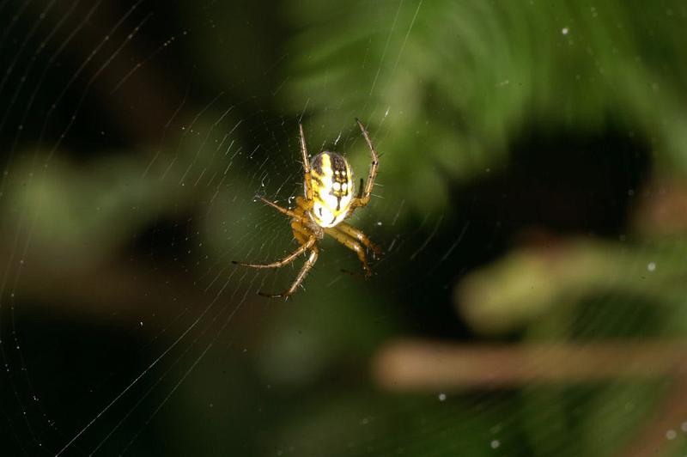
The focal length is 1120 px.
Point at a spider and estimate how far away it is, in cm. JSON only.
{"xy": [326, 210], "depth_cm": 5.9}
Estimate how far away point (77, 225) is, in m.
0.055
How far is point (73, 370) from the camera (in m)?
0.057
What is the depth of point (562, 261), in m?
0.057
